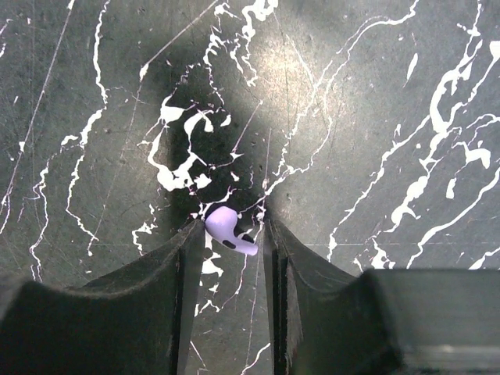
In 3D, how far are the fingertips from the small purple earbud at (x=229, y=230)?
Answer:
0.6 cm
